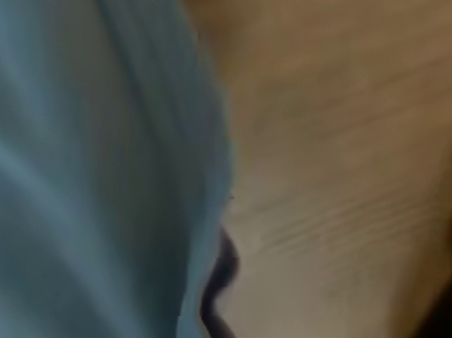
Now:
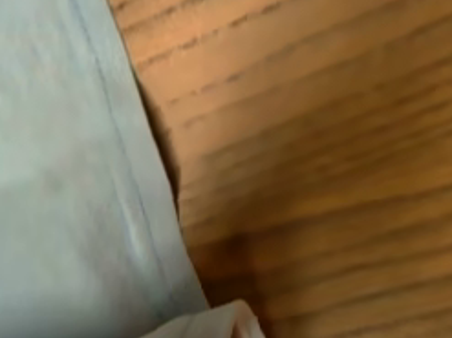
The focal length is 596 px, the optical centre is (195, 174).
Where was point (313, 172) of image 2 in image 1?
out of view
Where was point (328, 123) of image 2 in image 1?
out of view
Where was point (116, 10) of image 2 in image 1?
out of view
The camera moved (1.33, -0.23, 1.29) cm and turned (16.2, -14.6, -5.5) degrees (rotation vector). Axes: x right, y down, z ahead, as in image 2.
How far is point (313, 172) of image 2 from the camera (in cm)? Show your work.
In image 1: out of view, so can't triangulate
Depth ~ 16.5 cm
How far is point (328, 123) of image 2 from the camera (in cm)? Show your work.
In image 1: out of view, so can't triangulate
Depth ~ 16.2 cm
